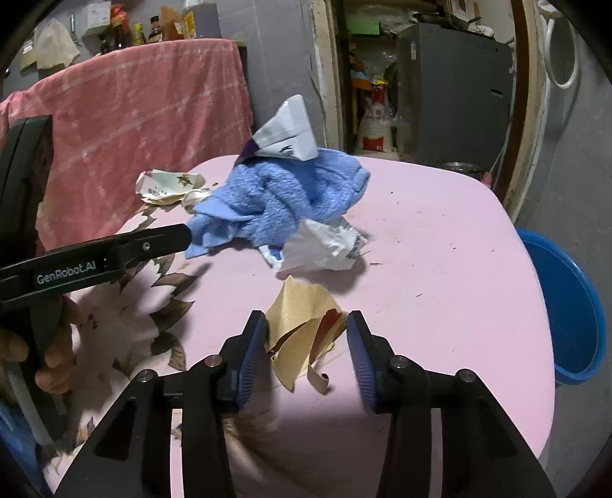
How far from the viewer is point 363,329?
0.097m

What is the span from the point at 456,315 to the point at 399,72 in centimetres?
145.8

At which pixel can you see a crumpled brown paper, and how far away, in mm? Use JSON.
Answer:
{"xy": [302, 322], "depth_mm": 111}

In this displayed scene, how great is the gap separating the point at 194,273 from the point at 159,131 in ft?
0.991

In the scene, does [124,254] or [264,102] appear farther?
[264,102]

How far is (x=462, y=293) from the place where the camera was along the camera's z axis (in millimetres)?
130

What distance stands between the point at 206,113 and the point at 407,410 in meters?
0.542

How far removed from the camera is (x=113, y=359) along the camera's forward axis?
0.113 metres

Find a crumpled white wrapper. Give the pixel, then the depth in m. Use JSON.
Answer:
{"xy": [321, 249], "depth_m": 0.119}

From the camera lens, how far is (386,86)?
1.213 meters

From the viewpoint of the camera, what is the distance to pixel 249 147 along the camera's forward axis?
14.2cm

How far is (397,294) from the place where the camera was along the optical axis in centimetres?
13.8

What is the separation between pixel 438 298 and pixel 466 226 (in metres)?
0.093

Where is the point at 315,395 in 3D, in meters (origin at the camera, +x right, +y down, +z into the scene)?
(0.006, 0.068, 0.100)

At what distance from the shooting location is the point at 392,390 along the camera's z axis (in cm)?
6.3

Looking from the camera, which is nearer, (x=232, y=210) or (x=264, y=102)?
(x=232, y=210)

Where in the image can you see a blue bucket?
[570,307]

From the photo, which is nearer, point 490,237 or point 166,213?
point 490,237

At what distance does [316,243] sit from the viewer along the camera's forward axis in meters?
0.116

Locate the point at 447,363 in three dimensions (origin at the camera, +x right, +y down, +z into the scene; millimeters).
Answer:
(78, 59, 100)

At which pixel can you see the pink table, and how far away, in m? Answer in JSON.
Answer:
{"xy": [440, 291], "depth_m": 0.135}
